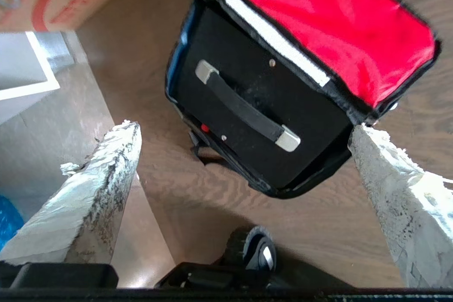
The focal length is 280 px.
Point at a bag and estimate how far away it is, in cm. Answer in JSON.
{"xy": [296, 64], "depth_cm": 35.6}
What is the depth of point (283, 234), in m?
0.670
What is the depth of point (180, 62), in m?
0.459
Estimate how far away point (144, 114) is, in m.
0.774
